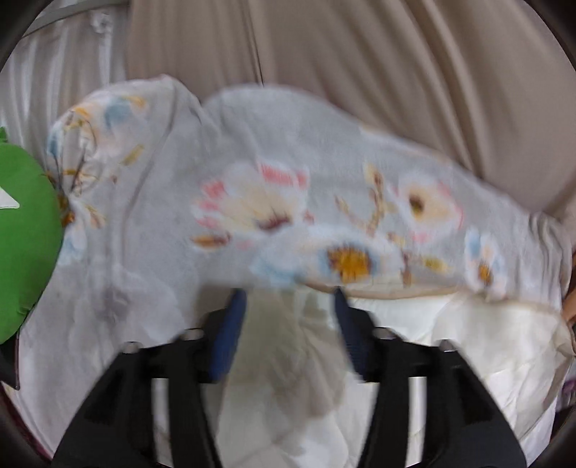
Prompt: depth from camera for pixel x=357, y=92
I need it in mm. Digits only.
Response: 399

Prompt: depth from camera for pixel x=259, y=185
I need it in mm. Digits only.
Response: 358

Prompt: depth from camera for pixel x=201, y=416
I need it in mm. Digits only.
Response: 40

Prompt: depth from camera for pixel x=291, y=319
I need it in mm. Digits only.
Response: 250

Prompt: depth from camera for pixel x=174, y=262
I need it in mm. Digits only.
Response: 271

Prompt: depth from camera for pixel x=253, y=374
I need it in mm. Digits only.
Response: 205

